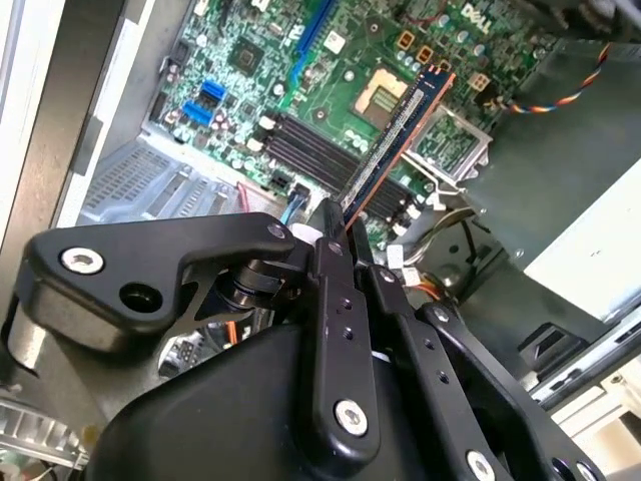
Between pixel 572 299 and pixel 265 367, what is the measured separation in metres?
0.243

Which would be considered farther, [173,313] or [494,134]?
[494,134]

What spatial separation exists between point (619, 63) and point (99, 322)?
0.313m

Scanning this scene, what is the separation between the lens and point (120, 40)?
16.3cm

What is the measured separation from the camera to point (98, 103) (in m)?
0.175

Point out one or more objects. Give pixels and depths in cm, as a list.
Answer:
- thin stick (401,125): 13.7 cm
- processor socket (382,97): 32.2 cm

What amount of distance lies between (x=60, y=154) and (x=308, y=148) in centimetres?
19.4

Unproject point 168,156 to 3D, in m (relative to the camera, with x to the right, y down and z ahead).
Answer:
(-0.131, -0.072, 0.344)

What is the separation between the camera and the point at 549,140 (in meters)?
0.270

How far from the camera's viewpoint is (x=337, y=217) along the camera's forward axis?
0.145m

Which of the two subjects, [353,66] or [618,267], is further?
[353,66]

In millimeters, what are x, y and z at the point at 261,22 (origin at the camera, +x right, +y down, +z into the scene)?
(-43, -162, 293)

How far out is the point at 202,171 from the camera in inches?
13.99

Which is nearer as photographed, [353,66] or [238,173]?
[353,66]

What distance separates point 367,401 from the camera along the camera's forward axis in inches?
2.68

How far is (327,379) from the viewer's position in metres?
0.068

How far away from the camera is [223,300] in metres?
0.104

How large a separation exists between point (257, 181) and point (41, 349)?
296 mm
